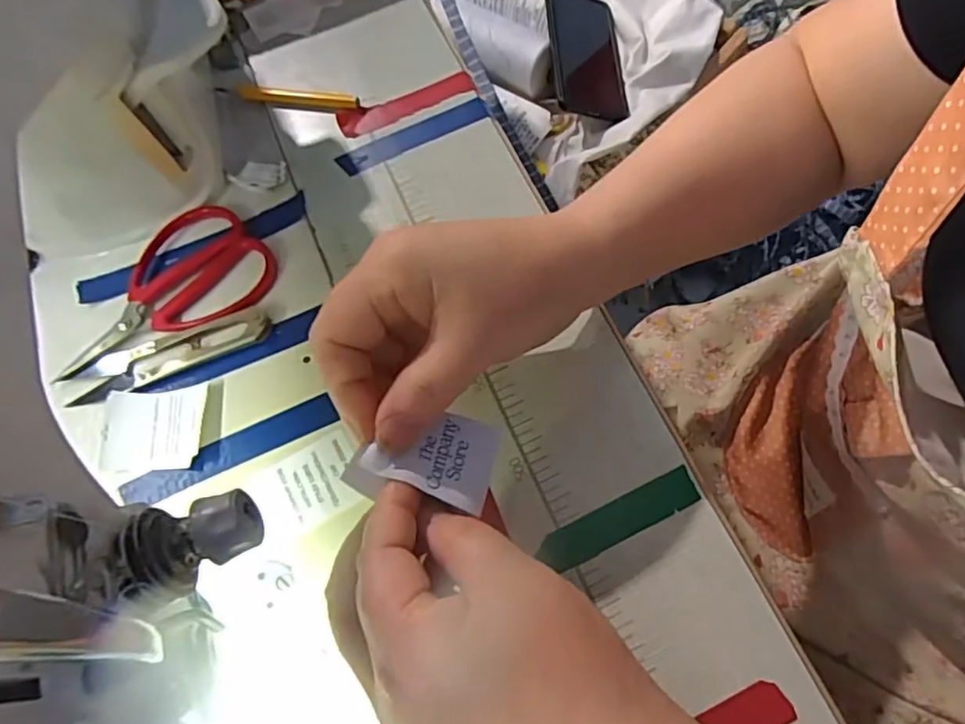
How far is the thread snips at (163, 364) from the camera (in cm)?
31.2
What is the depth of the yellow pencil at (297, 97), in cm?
37.2
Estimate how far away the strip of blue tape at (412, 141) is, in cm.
36.1
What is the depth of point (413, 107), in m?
0.368
